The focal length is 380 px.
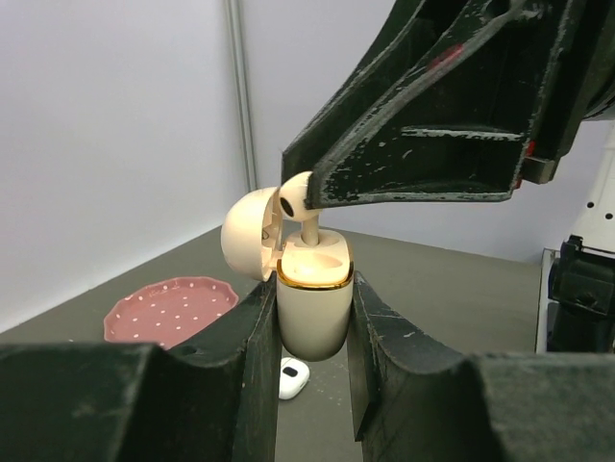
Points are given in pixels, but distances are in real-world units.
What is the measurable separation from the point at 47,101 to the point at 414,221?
734mm

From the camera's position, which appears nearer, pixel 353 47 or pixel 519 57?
pixel 519 57

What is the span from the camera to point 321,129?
5.15 inches

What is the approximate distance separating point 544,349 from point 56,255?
2.553ft

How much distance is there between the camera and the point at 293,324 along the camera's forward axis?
0.346 feet

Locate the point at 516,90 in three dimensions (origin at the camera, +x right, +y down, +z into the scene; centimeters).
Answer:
(7.2, -4.9, 13.0)

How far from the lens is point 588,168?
65.6cm

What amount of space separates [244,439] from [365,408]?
0.03m

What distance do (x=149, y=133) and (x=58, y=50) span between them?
20.5cm

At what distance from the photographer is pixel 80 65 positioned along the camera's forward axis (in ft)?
2.08

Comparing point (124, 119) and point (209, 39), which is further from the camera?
point (209, 39)

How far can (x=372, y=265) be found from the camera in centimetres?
72.4

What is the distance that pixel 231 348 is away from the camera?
0.248 feet

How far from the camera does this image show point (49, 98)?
1.974ft

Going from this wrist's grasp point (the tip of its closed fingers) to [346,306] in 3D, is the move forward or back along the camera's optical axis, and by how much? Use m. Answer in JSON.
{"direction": "back", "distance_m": 0.042}

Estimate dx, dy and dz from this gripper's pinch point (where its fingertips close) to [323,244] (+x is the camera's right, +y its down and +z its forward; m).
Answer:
(0.003, -0.015, -0.027)

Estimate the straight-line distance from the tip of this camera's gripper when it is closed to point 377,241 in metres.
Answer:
0.69

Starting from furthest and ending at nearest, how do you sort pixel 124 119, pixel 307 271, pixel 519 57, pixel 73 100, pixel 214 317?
pixel 124 119
pixel 73 100
pixel 214 317
pixel 519 57
pixel 307 271

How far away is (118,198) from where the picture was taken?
2.413 feet

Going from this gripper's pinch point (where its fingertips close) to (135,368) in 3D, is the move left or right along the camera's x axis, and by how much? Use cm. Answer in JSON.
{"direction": "left", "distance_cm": 1.8}

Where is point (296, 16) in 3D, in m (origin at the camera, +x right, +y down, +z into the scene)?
(-0.036, -0.478, 0.831)

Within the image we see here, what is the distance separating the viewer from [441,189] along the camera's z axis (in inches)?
5.40

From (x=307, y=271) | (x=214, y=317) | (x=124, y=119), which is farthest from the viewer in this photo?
(x=124, y=119)

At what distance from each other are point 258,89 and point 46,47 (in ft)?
1.52

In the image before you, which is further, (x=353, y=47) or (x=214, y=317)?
(x=353, y=47)

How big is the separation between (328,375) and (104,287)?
1.543 ft

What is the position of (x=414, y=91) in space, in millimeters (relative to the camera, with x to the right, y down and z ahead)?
(32, -43, 116)
